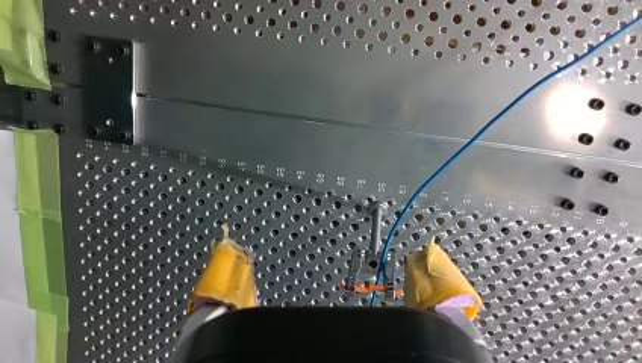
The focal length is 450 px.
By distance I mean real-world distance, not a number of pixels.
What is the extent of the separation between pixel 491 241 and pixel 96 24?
0.426 metres

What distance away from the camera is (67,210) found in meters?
0.491

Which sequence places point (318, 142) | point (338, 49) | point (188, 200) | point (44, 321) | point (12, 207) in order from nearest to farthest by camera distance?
1. point (338, 49)
2. point (318, 142)
3. point (188, 200)
4. point (12, 207)
5. point (44, 321)

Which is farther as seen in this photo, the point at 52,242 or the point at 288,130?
the point at 52,242

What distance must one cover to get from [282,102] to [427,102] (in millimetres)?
133

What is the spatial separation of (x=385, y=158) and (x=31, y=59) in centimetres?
35.6

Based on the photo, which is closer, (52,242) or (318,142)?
(318,142)

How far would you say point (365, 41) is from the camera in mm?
401

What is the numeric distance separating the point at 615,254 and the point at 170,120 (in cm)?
44.0

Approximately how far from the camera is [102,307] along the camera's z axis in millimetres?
520

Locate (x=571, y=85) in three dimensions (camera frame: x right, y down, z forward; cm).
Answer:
(21.1, -9.2, 38.8)

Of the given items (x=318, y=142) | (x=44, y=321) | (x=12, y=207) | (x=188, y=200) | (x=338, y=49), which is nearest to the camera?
(x=338, y=49)

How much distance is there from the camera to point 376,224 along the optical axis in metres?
0.399

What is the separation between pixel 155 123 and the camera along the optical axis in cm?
45.0

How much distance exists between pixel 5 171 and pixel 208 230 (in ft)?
0.749

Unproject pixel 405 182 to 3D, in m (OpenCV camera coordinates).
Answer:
(0.078, -0.011, 0.432)

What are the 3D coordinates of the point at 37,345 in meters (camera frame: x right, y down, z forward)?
(-0.344, 0.182, 0.549)

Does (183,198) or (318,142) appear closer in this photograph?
(318,142)

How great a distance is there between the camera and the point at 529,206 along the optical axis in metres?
0.422

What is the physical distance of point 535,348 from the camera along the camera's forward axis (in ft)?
1.514

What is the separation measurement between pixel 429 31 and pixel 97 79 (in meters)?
0.313

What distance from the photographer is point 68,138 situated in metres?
0.466

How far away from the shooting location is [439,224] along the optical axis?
0.440 meters
